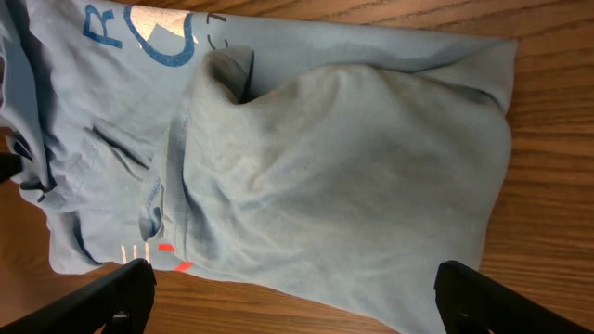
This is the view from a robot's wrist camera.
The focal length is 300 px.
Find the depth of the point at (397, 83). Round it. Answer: About 16 centimetres
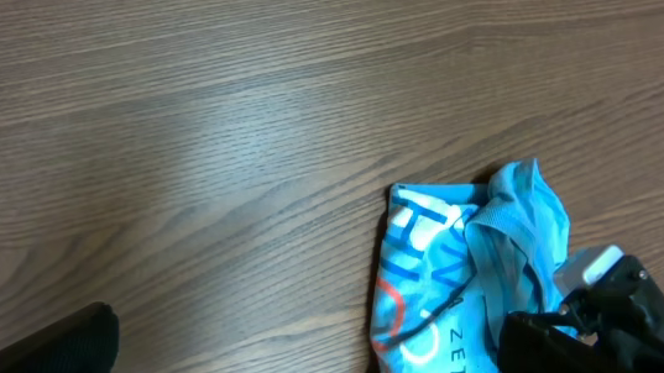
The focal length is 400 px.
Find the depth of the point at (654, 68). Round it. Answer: About 48 centimetres
